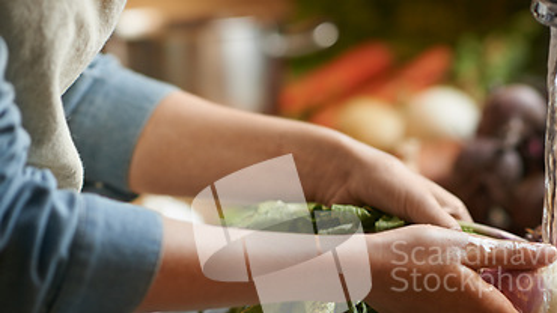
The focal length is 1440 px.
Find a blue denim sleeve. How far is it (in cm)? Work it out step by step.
Location: (110, 121)
Edges: (103, 194), (116, 60)
Span in the image = sqrt((116 - 103)^2 + (194 - 60)^2) = 135 px
Physical span ≈ 10.0 cm
Distance = focal length * physical span / span in the image = 1440 * 10.0 / 135 = 106.7 cm
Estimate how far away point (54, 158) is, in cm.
90.8
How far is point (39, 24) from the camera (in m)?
0.85
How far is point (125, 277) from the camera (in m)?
0.81
